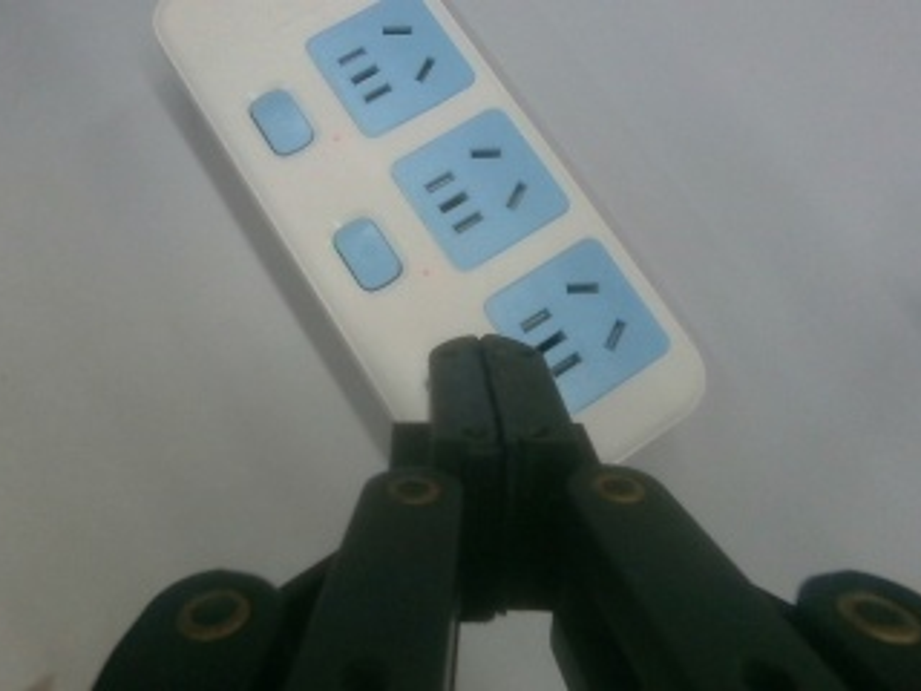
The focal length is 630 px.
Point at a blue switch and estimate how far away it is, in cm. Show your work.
Position in the image: (280, 119)
Edge pixels: (262, 134), (301, 110)
Size in the image = sqrt((301 - 262)^2 + (134 - 110)^2) = 46 px
Real size: about 1.2 cm
Depth = focal length * real size / size in the image = 630 * 1.2 / 46 = 16.4 cm
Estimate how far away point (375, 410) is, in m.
0.17
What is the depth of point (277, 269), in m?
0.18
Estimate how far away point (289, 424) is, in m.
0.17
